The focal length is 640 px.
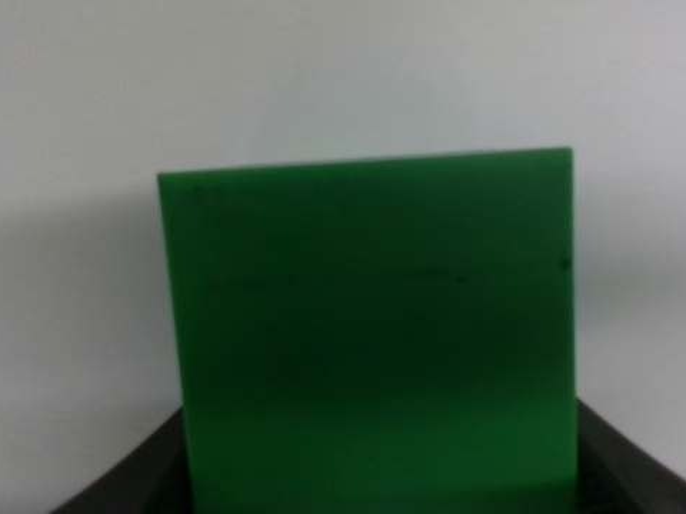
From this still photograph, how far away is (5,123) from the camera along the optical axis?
12.4cm

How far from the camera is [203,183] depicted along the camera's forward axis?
0.082 m

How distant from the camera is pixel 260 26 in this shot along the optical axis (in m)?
0.123

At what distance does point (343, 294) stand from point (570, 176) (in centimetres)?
3.3

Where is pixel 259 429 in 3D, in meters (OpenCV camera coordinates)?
(-0.011, 0.023, 0.087)

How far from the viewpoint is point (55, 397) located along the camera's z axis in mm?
130

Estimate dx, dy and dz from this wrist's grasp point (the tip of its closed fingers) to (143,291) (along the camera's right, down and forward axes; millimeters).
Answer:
(-48, -26, 10)

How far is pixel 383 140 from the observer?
12.7 centimetres

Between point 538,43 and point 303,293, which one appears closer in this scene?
point 303,293

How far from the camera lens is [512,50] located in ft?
0.412

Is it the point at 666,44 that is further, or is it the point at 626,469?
the point at 666,44

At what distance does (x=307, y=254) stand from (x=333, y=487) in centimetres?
3.2

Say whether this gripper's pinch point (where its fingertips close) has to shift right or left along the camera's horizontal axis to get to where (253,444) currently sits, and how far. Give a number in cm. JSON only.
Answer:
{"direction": "left", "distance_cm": 2.0}

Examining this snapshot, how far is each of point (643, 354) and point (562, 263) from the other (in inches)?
2.54

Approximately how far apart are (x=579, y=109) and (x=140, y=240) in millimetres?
90

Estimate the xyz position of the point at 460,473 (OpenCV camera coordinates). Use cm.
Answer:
(1.6, 3.0, 8.9)

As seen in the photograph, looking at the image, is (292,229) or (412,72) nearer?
(292,229)

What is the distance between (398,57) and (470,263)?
57mm

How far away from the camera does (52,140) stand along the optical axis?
124 millimetres

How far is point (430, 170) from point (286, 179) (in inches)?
0.73

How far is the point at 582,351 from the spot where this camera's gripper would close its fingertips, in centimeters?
4.7

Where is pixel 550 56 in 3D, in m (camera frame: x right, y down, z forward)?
(0.040, -0.039, 0.126)

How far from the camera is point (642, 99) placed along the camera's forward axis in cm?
12.8

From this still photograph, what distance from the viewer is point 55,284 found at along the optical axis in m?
0.128
